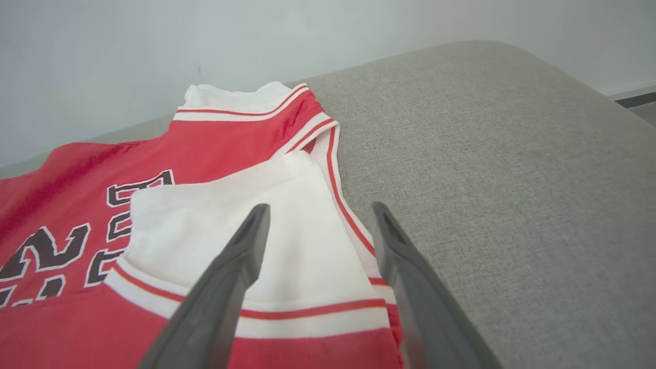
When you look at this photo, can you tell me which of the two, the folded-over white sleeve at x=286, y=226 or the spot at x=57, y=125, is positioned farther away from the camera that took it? The spot at x=57, y=125.
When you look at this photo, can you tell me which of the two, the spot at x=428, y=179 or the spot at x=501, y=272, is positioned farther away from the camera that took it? The spot at x=428, y=179.
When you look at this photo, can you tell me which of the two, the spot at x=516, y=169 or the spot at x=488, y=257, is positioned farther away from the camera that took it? The spot at x=516, y=169.
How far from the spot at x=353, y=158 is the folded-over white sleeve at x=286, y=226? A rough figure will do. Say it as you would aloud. Eighty-three millimetres.
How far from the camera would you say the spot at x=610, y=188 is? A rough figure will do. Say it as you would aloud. One hundred fifty-four millimetres.
